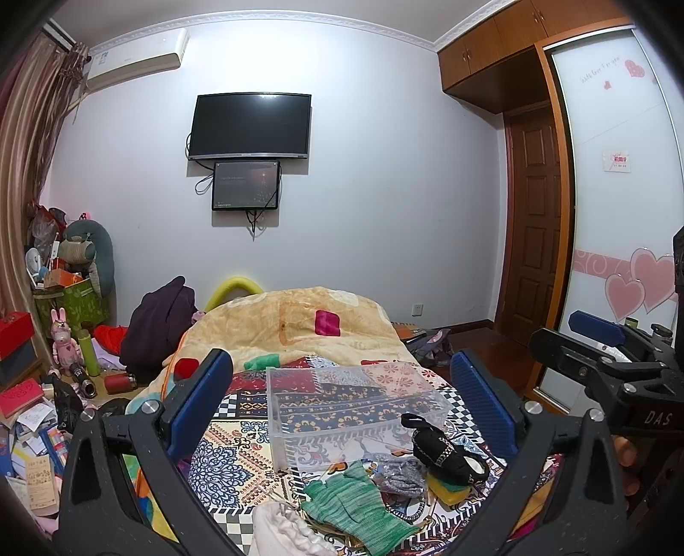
Query: Estimate the distance between the camera and the yellow quilt at [295, 324].
Result: 80 cm
Query: Depth reading at the spot at pixel [220, 280]?
Result: 150 cm
Query: How far does the dark garment at [157, 321] lie from the point of view of this shot?
Result: 71 cm
Query: Estimate how far from the lens the strap at [444, 449] is.
Result: 23 cm
